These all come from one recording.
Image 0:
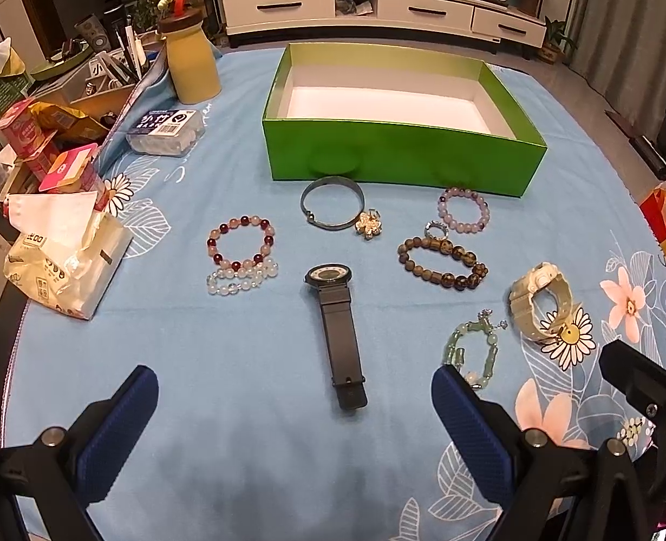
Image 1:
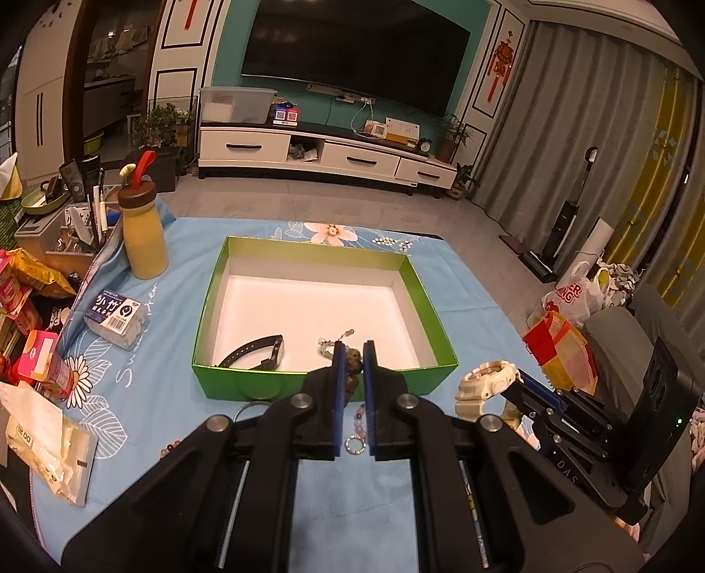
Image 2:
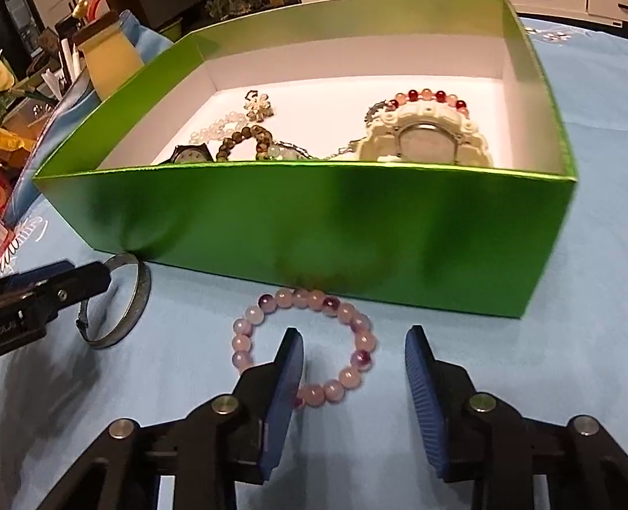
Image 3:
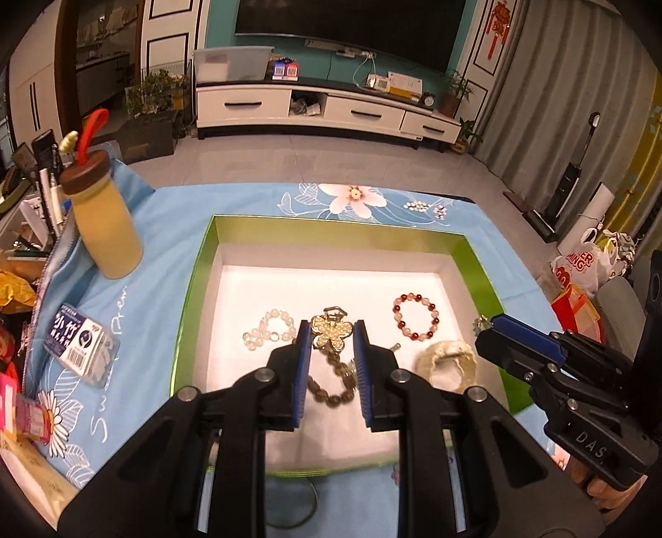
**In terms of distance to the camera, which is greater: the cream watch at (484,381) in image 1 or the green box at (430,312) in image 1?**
The green box lies farther out.

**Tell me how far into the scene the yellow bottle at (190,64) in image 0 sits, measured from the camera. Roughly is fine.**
Maybe 36 centimetres.

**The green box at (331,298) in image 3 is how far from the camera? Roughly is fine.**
I'd estimate 27 centimetres.

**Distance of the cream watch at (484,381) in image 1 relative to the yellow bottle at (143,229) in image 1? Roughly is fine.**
approx 43 centimetres

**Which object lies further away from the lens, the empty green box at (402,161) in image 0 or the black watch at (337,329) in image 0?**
I think the empty green box.

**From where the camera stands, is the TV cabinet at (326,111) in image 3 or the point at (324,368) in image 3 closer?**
The point at (324,368) in image 3 is in front.

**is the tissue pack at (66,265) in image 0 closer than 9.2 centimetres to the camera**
no

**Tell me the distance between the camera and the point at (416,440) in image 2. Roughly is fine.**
It's about 11 centimetres away.

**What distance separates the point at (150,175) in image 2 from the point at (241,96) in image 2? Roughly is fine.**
Straight line: 21 centimetres.

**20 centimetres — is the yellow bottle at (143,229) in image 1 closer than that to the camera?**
no

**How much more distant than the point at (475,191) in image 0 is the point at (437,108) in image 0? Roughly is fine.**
My estimate is 8 centimetres.

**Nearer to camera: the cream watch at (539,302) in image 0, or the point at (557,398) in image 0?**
The point at (557,398) in image 0 is nearer.

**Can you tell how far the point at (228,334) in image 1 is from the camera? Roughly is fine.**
Somewhere near 31 centimetres.

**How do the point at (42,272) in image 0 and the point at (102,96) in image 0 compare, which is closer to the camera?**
The point at (42,272) in image 0 is nearer the lens.

